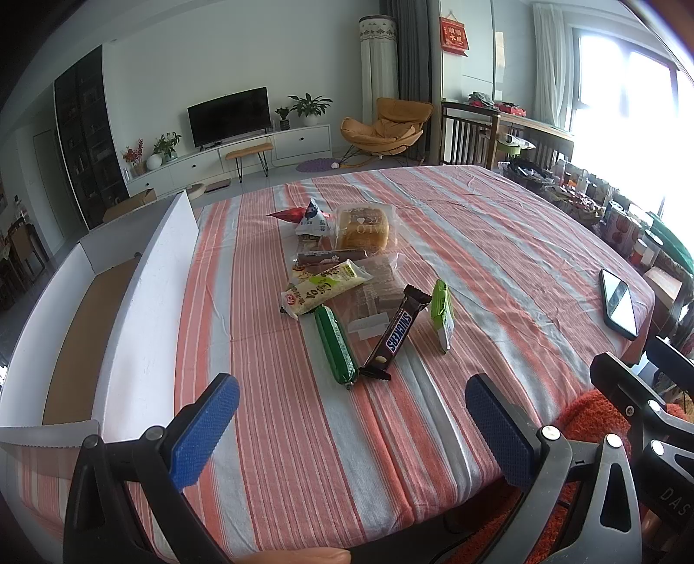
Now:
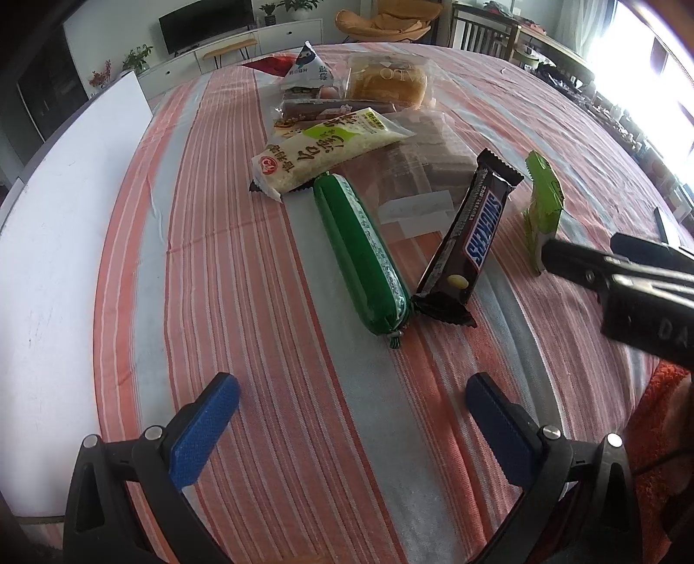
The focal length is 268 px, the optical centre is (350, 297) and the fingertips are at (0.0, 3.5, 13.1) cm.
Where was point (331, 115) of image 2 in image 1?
[326, 263]
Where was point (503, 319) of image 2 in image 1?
[414, 378]
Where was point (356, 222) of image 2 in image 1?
[333, 333]
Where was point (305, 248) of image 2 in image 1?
[309, 344]
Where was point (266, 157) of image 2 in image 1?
[289, 294]
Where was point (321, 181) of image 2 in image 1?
[318, 310]
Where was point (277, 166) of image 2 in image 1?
[295, 301]
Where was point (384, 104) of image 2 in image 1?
[359, 252]
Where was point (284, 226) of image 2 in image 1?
[299, 333]
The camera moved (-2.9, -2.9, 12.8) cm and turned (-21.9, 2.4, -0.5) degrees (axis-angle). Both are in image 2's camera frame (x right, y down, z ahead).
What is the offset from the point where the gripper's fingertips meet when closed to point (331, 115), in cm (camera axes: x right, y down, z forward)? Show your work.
Same point in image 1: (326, 263)
Lens distortion: too large to triangulate
Estimated depth ~ 17.0 cm
Right of the camera ~ -1.5 cm
Down from the camera ~ -14.0 cm
Offset = (right, down, depth) - fingertips = (-1.5, -14.0, 17.0) - (0.0, 3.5, 13.1) = (-1.5, -17.5, 3.9) cm
Between the fingers? no
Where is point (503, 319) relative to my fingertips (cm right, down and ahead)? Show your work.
Same point in image 1: (414, 378)
Lens distortion: too large to triangulate
Estimated depth ~ 12.0 cm
Right of the camera ~ 7.8 cm
Down from the camera ~ 1.1 cm
Offset = (right, down, depth) - fingertips = (7.8, 1.1, 12.0) - (0.0, 3.5, 13.1) = (7.8, -2.4, -1.1) cm
Between the fingers? no
